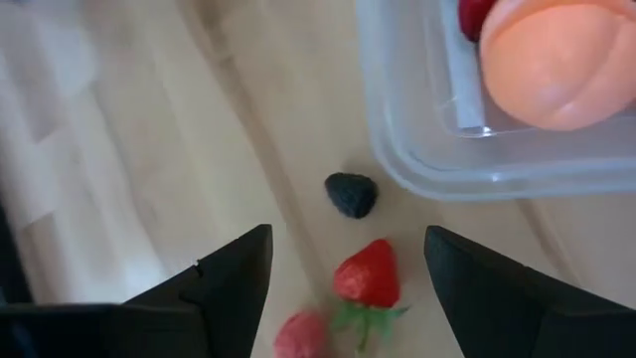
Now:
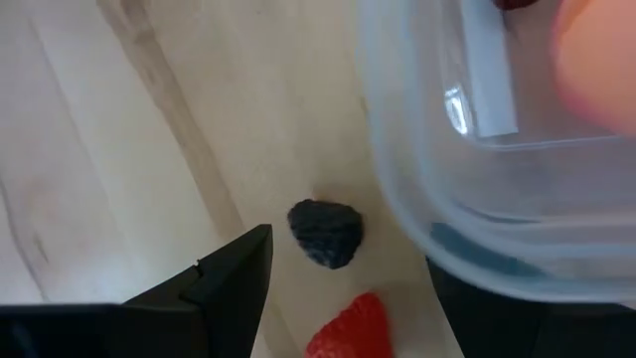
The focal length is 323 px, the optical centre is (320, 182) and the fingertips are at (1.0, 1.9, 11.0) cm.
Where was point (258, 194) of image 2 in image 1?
[304, 170]
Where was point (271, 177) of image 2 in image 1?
[313, 158]
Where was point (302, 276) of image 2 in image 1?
[334, 226]
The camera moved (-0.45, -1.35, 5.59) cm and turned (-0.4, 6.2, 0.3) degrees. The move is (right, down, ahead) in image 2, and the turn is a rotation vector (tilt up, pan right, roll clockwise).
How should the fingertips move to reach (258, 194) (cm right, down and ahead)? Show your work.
In image 1: (304, 170)
Lens distortion: small
Without the rotation = (304, 170) rotated by (0.4, -6.2, -0.3) degrees = (269, 168)
Parallax in y = 168 − 194 = -26 px
Pixels from centre = 168 − 182 = -14 px
Depth = (focal length × move down − pixels from centre × move ahead) ÷ parallax = (323 × (-1.35) − (-14) × 5.59) ÷ (-26) = (-436.05 − (-78.26)) ÷ (-26) = -357.79 ÷ (-26) = 13.8 cm
Right of the camera = (x − centre x) × depth ÷ focal length = (258 − 320) × 13.8 ÷ 323 = -2.6 cm
Down from the camera = (y − centre y) × depth ÷ focal length = (194 − 182) × 13.8 ÷ 323 = 0.5 cm
From the fingertips = (right, down, depth) − fingertips = (-2.6, 0.5, 13.8) − (1.0, 1.9, 11.0) = (-3.6, -1.4, 2.8) cm
Between the fingers? no
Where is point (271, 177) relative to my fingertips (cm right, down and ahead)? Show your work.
In image 1: (313, 158)
Lens distortion: small
Without the rotation = (313, 158) rotated by (0.4, -6.2, -0.3) degrees = (278, 156)
Parallax in y = 156 − 177 = -21 px
Pixels from centre = 156 − 182 = -26 px
Depth = (focal length × move down − pixels from centre × move ahead) ÷ parallax = (323 × (-1.35) − (-26) × 5.59) ÷ (-21) = (-436.05 − (-145.34)) ÷ (-21) = -290.71 ÷ (-21) = 13.8 cm
Right of the camera = (x − centre x) × depth ÷ focal length = (271 − 320) × 13.8 ÷ 323 = -2.1 cm
Down from the camera = (y − centre y) × depth ÷ focal length = (177 − 182) × 13.8 ÷ 323 = -0.2 cm
From the fingertips = (right, down, depth) − fingertips = (-2.1, -0.2, 13.8) − (1.0, 1.9, 11.0) = (-3.1, -2.1, 2.8) cm
Between the fingers? no
